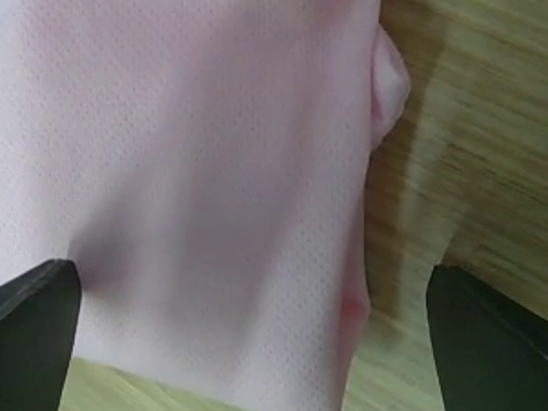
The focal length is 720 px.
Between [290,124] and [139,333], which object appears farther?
[139,333]

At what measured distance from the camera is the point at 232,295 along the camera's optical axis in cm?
14.3

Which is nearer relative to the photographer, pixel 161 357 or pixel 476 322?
pixel 476 322

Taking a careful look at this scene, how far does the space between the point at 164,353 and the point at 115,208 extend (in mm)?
34

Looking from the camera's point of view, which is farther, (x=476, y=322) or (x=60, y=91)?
(x=60, y=91)

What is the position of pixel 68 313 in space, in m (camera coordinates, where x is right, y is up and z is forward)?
(-0.042, -0.022, 0.145)

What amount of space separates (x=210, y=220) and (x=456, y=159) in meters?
0.05

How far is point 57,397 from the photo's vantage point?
13.9 centimetres

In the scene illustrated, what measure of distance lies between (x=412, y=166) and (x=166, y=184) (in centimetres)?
5.1

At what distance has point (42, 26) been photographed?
0.14 meters

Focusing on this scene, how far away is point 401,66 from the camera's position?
5.33 inches

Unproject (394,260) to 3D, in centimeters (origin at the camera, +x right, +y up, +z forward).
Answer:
(2.6, -1.2, 15.8)

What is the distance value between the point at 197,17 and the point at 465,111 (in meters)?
0.06

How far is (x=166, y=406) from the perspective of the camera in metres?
0.21

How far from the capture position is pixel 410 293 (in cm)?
15.9

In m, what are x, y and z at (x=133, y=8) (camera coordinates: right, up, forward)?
(-0.026, 0.036, 0.130)

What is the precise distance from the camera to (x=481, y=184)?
0.14 m

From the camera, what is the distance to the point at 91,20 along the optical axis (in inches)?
5.27

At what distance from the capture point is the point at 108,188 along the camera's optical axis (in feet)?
0.48

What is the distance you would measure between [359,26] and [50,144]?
0.221 ft

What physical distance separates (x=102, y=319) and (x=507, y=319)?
88 millimetres
